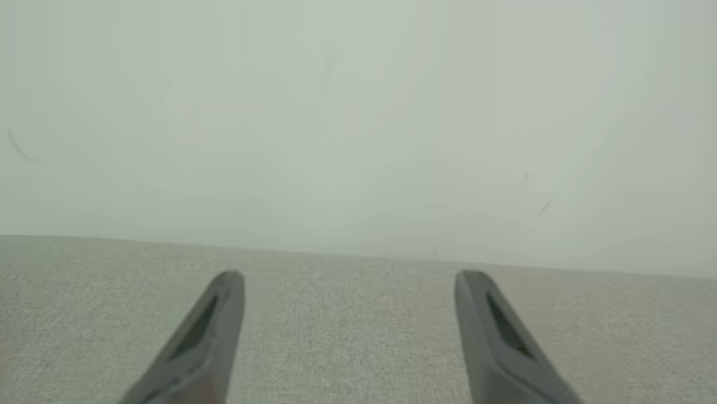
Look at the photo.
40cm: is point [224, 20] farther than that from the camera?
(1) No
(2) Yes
(2)
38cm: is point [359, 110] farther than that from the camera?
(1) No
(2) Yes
(2)
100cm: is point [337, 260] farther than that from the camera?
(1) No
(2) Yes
(1)
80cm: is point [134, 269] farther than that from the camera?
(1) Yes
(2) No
(2)
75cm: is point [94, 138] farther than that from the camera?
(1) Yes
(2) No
(2)
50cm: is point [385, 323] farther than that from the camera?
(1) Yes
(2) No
(2)
